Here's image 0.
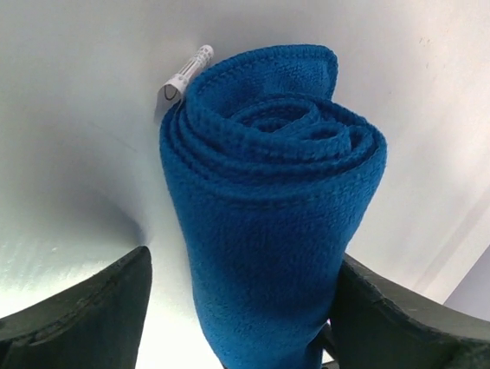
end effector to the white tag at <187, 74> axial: 3.1 cm
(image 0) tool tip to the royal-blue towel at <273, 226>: 5.7 cm
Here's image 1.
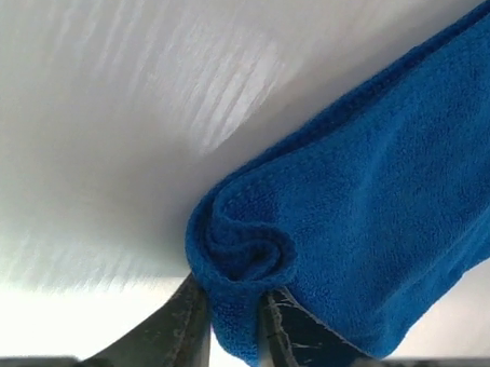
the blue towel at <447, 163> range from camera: 16.9 cm
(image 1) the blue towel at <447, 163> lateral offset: 7.8 cm to the right
